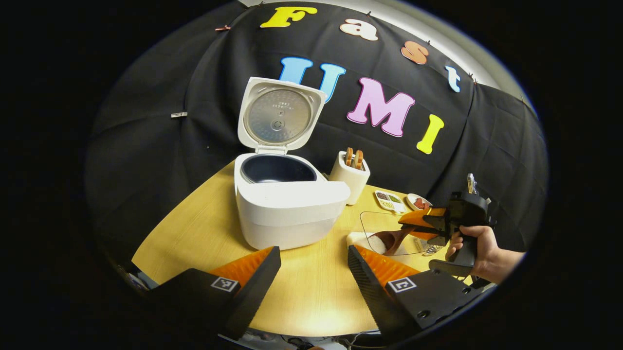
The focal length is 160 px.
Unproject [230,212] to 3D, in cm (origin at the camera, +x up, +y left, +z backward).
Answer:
(-11.3, 23.6, -40.0)

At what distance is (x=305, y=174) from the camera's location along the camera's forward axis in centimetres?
46.1

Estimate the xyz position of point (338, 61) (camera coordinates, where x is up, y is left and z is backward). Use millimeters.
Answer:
(674, -137, -568)

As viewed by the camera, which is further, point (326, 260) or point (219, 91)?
point (219, 91)

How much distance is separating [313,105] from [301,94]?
0.193 feet

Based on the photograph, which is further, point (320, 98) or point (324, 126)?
point (324, 126)

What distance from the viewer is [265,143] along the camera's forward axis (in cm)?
45.3

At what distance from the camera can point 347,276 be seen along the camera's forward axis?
29.3 cm

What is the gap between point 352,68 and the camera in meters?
0.586

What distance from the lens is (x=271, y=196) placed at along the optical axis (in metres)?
0.244

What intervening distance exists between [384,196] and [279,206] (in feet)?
2.076

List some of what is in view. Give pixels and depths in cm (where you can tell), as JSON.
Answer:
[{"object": "spoon", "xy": [390, 238]}, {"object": "white rice cooker", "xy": [287, 204], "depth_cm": 24.2}]

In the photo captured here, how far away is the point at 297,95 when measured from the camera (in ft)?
1.240

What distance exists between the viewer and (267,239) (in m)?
0.280

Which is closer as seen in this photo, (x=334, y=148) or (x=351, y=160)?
(x=351, y=160)

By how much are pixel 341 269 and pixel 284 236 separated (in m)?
0.174

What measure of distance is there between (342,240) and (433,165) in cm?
89.3

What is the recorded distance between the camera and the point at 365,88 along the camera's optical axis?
0.638 meters
